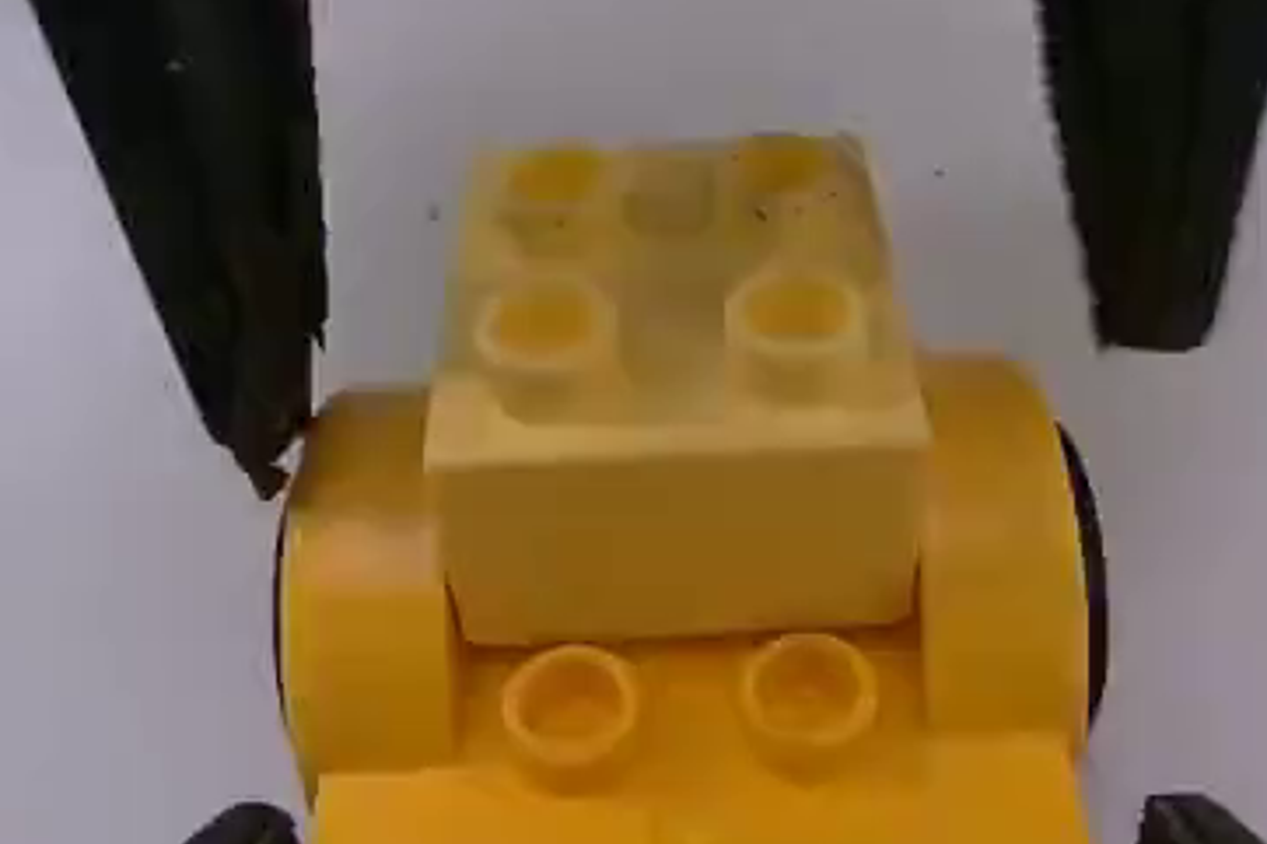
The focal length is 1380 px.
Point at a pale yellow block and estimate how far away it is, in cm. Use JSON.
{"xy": [684, 530], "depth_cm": 9.0}
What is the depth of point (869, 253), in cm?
9.8
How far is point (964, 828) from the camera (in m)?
0.087
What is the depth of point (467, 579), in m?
0.092
